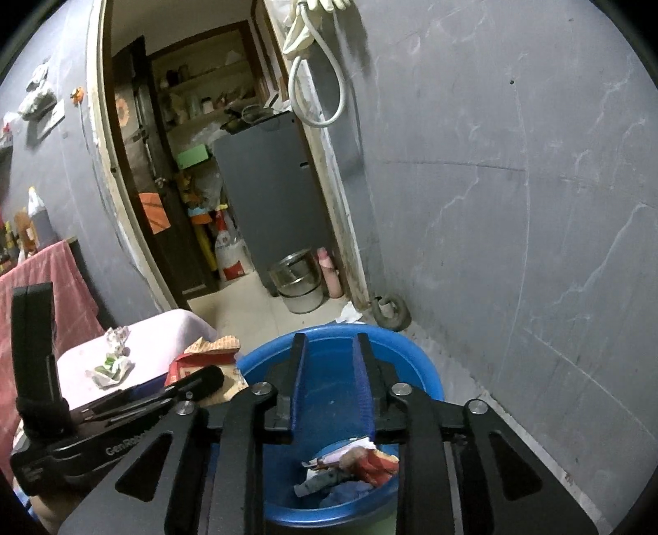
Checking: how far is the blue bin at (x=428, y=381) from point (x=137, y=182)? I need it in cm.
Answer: 178.1 cm
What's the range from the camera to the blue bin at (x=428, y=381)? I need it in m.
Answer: 0.221 m
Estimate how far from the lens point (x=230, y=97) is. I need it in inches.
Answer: 62.9 in
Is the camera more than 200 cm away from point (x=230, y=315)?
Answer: No
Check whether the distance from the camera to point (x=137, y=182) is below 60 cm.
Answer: No
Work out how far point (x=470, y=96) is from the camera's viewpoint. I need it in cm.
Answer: 30.8 cm
